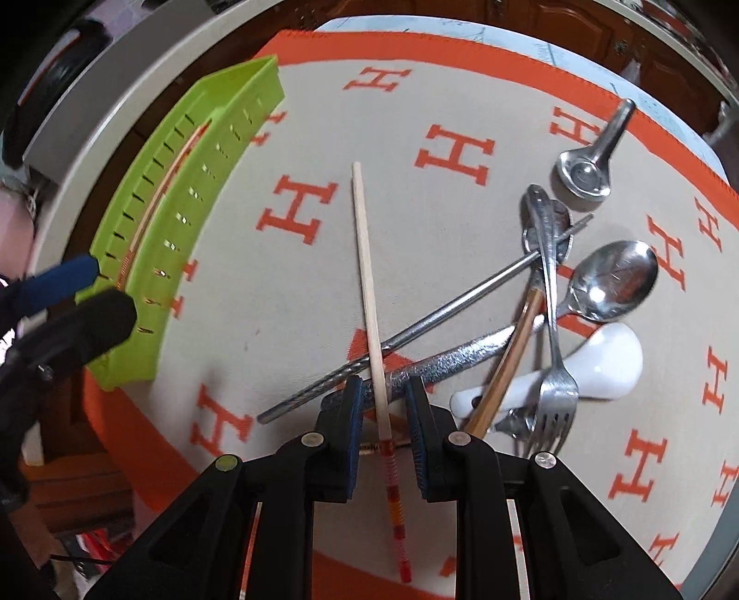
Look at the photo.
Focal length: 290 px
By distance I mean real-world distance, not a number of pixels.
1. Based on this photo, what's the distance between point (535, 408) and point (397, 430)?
Roughly 0.067 metres.
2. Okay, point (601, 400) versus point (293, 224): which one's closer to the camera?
Point (601, 400).
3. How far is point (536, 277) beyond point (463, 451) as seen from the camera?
Roughly 0.056 metres.
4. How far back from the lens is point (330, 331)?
Roughly 0.146 metres.
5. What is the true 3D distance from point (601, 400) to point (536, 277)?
Roughly 0.079 metres.
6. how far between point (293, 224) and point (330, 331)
Roughly 0.073 metres.
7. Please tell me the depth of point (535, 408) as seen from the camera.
Roughly 0.114 metres.
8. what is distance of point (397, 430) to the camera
Roughly 0.131 metres.
